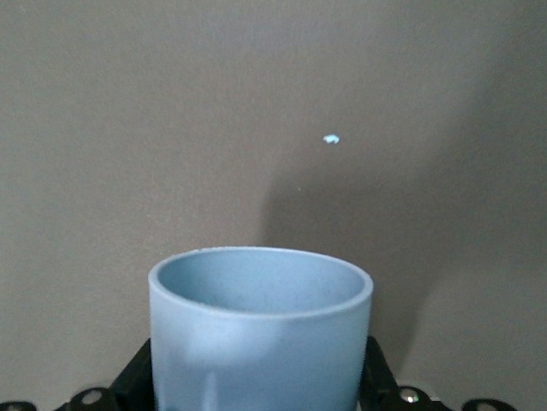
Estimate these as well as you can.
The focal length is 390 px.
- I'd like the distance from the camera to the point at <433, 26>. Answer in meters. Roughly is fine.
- Roughly 0.18 meters.
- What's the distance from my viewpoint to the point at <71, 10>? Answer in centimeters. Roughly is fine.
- I'd estimate 20 centimeters.
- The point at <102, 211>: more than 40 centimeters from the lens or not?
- No
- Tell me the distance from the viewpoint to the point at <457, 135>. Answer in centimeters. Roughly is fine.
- Looks like 18 centimeters.
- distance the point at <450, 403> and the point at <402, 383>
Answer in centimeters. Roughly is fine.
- Straight line: 3 centimeters.
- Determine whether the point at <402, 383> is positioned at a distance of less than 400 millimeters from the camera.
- Yes
